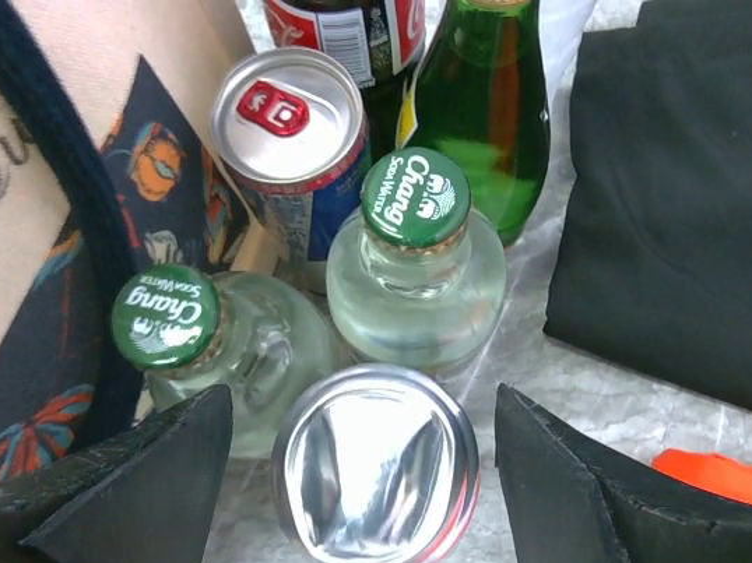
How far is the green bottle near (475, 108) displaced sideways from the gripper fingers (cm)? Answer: 3.6 centimetres to the right or so.
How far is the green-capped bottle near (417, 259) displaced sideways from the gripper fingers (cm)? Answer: 1.5 centimetres to the right or so.
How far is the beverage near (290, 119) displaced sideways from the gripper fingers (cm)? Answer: 2.5 centimetres to the left or so.
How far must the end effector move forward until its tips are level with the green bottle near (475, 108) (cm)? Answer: 9.1 centimetres from the fingertips.
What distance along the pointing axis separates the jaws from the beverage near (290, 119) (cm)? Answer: Still 8.8 centimetres.
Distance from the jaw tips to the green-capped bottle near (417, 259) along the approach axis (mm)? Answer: 24 millimetres or so.
